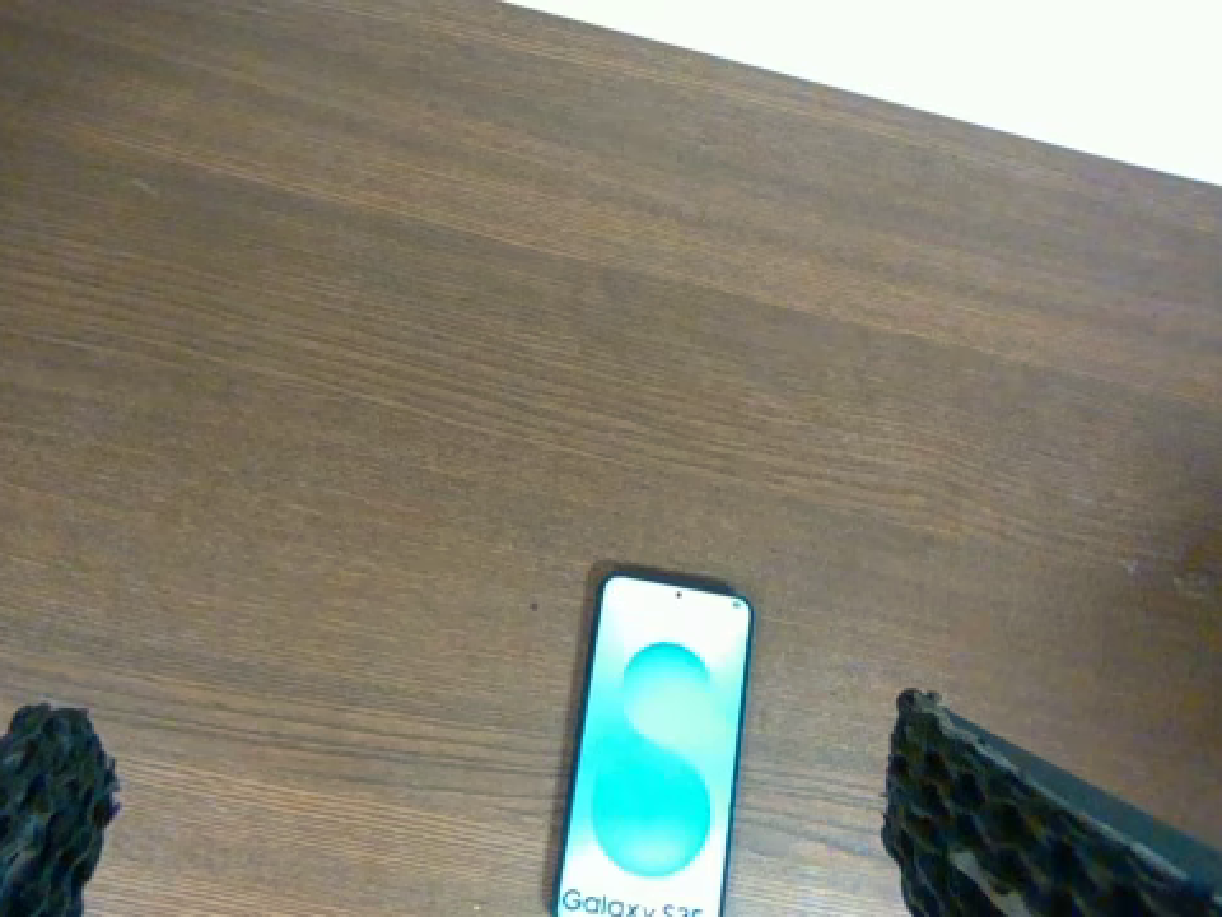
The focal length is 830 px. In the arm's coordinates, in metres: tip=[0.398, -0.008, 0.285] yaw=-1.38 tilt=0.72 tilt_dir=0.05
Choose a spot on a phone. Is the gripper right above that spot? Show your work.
Phone: pixel (668, 666)
Going straight down, the gripper lands at: (421, 696)
Offset right in the image ~ 0.114 m
Offset up in the image ~ 0.015 m
Image right, in the arm's axes = (cos(yaw), sin(yaw)) = (cos(-1.38), sin(-1.38)) = (0.190, -0.982)
Image up, in the arm's axes = (-sin(yaw), cos(yaw)) = (0.982, 0.190)
Move = offset right * image right + offset up * image up = 0.114 * (0.190, -0.982) + 0.015 * (0.982, 0.190) = (0.036, -0.109) m
New position = tip + move = (0.398, -0.008) + (0.036, -0.109) = (0.434, -0.117) m
Length of the move = sqrt(0.036**2 + (-0.109)**2) = 0.115 m
Lined up (within 0.02 m)? 0.115 >= 0.02, so no
